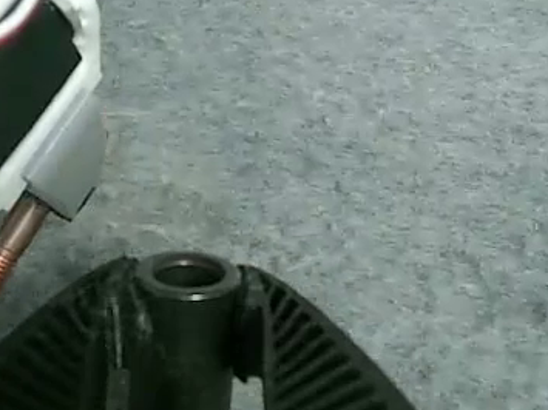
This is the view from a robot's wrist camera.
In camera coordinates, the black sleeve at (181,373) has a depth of 0.117 m.
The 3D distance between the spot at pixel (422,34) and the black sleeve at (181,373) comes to 0.253 m.
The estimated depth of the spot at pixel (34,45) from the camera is 0.129 m.
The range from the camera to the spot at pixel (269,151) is 0.264 m.
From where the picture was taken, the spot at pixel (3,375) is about 0.093 m away.
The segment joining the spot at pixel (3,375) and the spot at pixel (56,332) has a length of 0.012 m.
